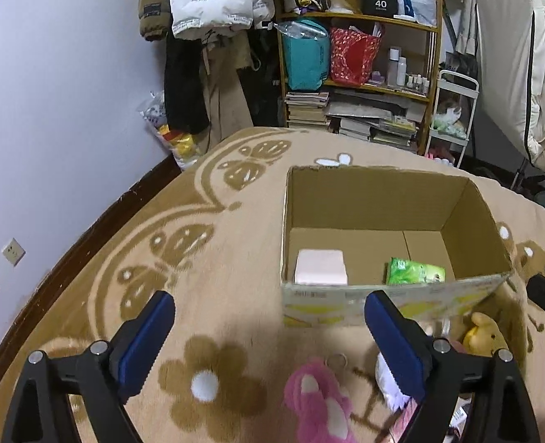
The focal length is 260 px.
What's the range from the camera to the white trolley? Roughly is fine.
Approx. 85cm

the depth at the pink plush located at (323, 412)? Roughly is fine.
Approx. 16cm

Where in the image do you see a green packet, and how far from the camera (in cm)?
(416, 272), 26cm

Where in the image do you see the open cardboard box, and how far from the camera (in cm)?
(390, 201), 30cm

